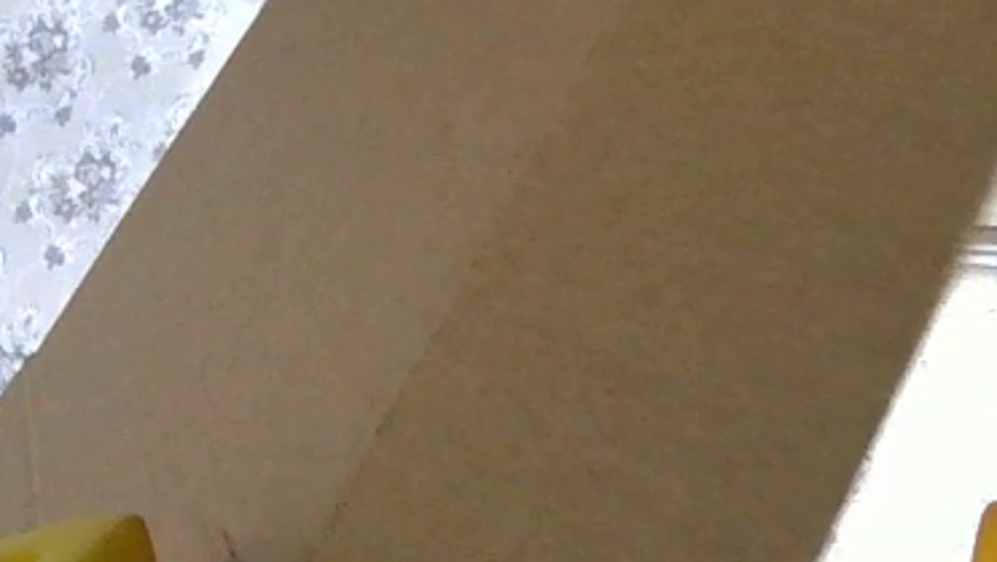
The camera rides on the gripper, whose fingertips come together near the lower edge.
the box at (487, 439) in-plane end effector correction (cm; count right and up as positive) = -0.7, 1.4
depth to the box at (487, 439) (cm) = 8.6
